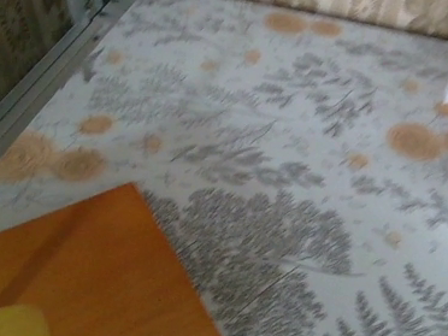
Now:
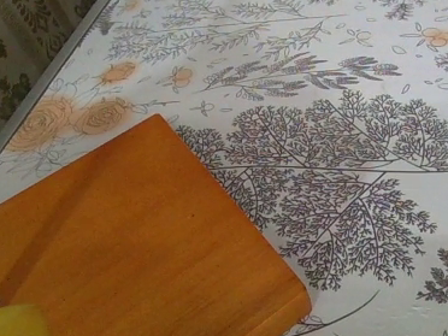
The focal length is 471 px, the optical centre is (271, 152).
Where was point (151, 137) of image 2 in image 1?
[124, 203]
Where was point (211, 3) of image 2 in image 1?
[185, 77]
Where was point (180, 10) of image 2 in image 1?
[157, 76]
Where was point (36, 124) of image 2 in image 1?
[16, 158]
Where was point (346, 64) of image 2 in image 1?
[285, 166]
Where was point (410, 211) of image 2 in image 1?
[310, 300]
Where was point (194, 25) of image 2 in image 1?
[168, 96]
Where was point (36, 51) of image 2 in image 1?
[10, 69]
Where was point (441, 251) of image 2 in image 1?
[325, 335]
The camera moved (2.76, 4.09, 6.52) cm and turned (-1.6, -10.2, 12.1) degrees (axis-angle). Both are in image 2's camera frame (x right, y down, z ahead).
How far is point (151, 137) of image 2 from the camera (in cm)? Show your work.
In image 1: (124, 203)
Lens distortion: small
Without the rotation = (124, 203) rotated by (1.6, 10.2, -12.1) degrees = (224, 208)
Parallax in x = 224 − 151 = 73 px
Pixels from centre = 224 − 271 = -47 px
Depth = (focal length × move right − pixels from centre × move ahead) ÷ parallax = (471 × 2.76 − (-47) × 6.52) ÷ 73 = (1299.96 − (-306.44)) ÷ 73 = 1606.4 ÷ 73 = 22.0 cm
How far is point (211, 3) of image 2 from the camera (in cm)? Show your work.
In image 1: (185, 77)
Lens distortion: small
Without the rotation = (185, 77) rotated by (1.6, 10.2, -12.1) degrees = (254, 76)
Parallax in y = 76 − 3 = 73 px
Pixels from centre = 76 − 152 = -76 px
Depth = (focal length × move down − pixels from centre × move ahead) ÷ parallax = (471 × 4.09 − (-76) × 6.52) ÷ 73 = (1926.39 − (-495.52)) ÷ 73 = 2421.91 ÷ 73 = 33.2 cm
